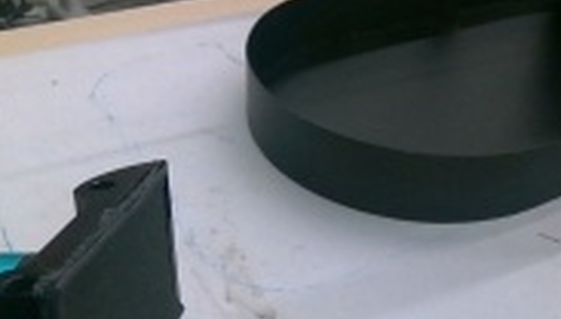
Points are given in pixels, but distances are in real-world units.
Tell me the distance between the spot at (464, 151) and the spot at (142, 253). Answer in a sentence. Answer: In the real scene, the spot at (464, 151) and the spot at (142, 253) are separated by 209 millimetres, point to point.
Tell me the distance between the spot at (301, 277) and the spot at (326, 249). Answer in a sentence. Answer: In the real scene, the spot at (301, 277) and the spot at (326, 249) are separated by 16 millimetres, point to point.
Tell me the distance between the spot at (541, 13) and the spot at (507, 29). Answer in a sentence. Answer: In the real scene, the spot at (541, 13) and the spot at (507, 29) are separated by 38 millimetres, point to point.
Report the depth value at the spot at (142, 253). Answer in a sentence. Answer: The estimated depth of the spot at (142, 253) from the camera is 92 millimetres.
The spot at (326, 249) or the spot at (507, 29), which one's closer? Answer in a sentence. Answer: The spot at (507, 29) and the spot at (326, 249) differ in depth, and the closer of them is the spot at (326, 249).
